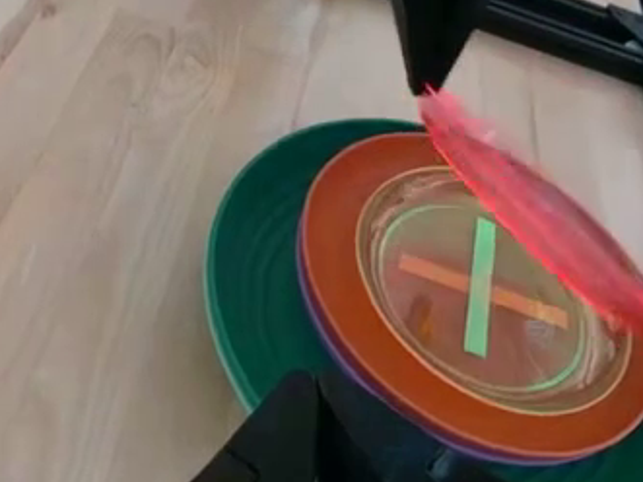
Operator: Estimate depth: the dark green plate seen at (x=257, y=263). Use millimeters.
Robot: 307 millimeters.
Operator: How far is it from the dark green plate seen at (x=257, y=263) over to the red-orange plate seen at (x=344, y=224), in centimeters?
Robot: 5.4 centimeters.
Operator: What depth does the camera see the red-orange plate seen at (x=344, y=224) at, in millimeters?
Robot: 334 millimeters.
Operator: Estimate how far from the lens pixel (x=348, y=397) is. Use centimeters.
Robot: 9.3 centimeters.
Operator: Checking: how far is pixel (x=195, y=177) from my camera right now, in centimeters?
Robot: 37.5 centimeters.
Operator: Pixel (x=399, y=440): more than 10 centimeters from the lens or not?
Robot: No.
